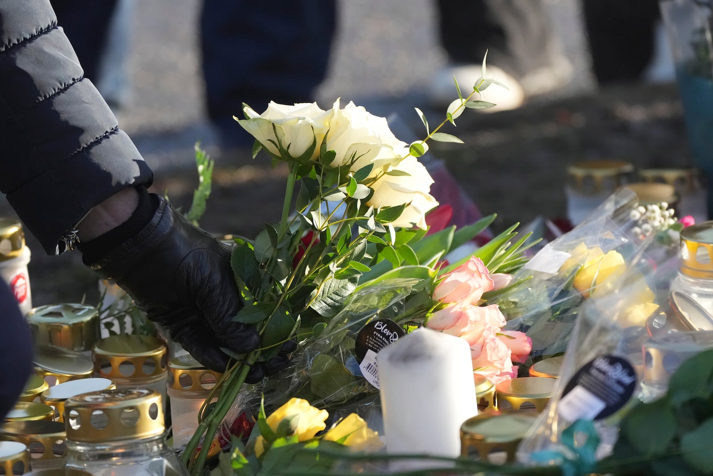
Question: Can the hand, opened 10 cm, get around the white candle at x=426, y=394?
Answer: Yes.

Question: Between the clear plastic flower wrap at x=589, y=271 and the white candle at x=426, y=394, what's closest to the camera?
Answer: The white candle.

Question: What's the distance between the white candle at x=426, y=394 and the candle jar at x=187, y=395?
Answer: 26.0 cm.

